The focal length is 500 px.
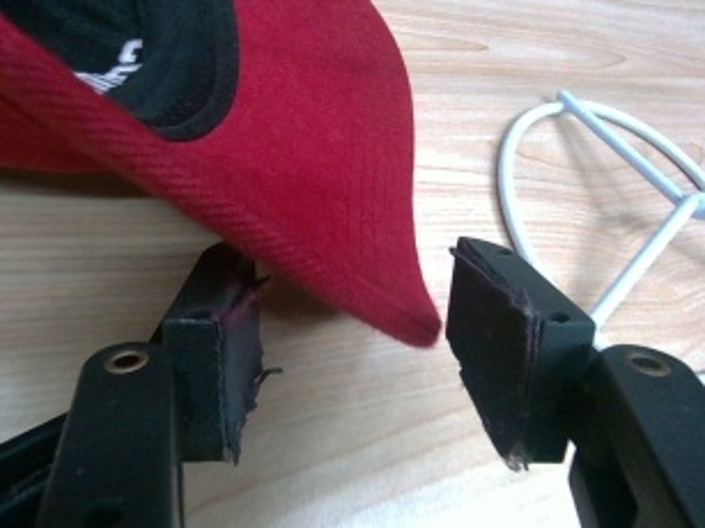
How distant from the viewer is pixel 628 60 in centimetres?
29.1

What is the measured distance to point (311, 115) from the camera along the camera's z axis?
173mm

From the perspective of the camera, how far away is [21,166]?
12.7 centimetres

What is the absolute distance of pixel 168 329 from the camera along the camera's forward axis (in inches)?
2.85

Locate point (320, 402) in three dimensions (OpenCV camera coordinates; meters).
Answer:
(-0.009, 0.040, 0.142)

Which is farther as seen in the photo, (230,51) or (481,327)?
(230,51)

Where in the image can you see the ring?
(651,216)

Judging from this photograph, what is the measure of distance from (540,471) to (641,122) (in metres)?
0.19

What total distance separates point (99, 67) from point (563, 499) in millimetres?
195

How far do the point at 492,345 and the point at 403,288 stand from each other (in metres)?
0.06

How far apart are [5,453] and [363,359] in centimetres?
10.4

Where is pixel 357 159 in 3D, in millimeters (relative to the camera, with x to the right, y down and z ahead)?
(1, -36, 173)

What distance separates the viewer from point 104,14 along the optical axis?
0.15 m

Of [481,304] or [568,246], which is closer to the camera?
[481,304]

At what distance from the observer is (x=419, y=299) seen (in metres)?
0.15

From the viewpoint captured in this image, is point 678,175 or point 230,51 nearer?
point 230,51

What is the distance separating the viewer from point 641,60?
296mm

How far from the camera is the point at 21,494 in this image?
0.06 m
